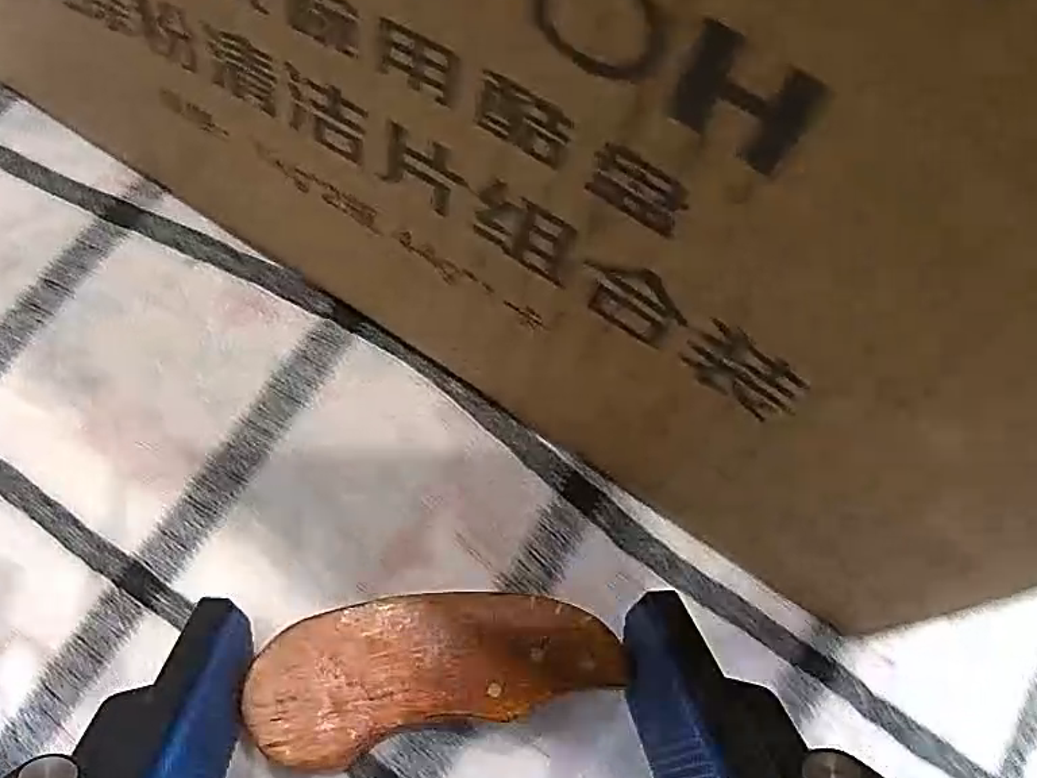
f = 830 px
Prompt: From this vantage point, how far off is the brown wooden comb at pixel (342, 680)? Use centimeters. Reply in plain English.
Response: The distance between the lens and the brown wooden comb at pixel (342, 680) is 10.8 centimeters.

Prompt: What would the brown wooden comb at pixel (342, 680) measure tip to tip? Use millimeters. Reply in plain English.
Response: The length of the brown wooden comb at pixel (342, 680) is about 51 millimeters.

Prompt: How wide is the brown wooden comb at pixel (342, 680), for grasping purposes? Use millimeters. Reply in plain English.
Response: The brown wooden comb at pixel (342, 680) has a width of 18 millimeters.

